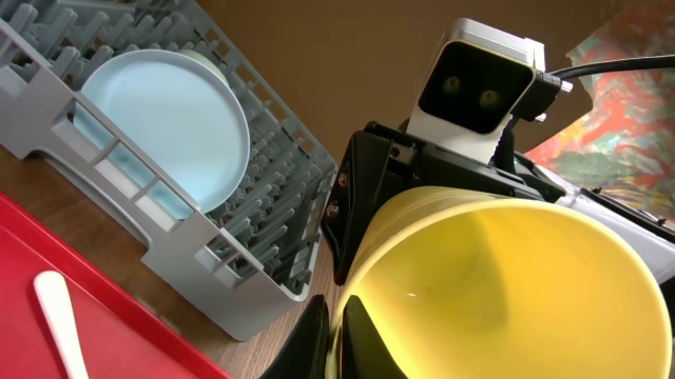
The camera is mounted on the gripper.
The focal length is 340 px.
Between point (369, 144) and point (50, 183), the one lying at greater depth is point (50, 183).
The depth at point (103, 328) is 12.3 inches.
Point (181, 313) has a depth from the camera of 15.1 inches.
The range from the camera to point (322, 191) is 28.1 inches.
Between point (35, 313) and point (263, 47), the one closer to the camera is point (35, 313).
The distance of point (369, 144) from point (181, 313) is about 13.0 inches.
